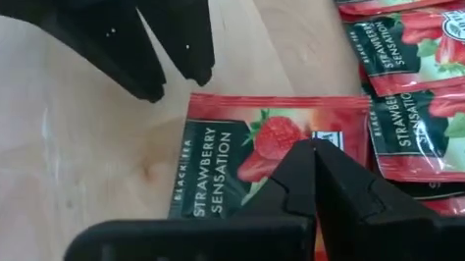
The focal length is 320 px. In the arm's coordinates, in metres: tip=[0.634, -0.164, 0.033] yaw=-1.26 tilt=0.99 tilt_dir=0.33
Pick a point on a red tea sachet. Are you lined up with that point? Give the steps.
Red tea sachet: pixel (247, 147)
Where the gripper would land if lowered straight down: (306, 174)
Error right in the picture: about -0.023 m
Error up in the picture: about 0.007 m
Picture right, in the arm's axes = (cos(yaw), sin(yaw)) = (cos(-1.26), sin(-1.26)) = (0.306, -0.952)
Picture up, in the arm's axes = (-sin(yaw), cos(yaw)) = (0.952, 0.306)
Move = error right * picture right + error up * picture up = -0.023 * (0.306, -0.952) + 0.007 * (0.952, 0.306) = (0.000, 0.024) m
New position = tip + move = (0.634, -0.164) + (0.000, 0.024) = (0.634, -0.140) m
Distance to move = sqrt(0.000^2 + 0.024^2) = 0.024 m
Lined up (within 0.02 m)? 0.024 >= 0.02, so no
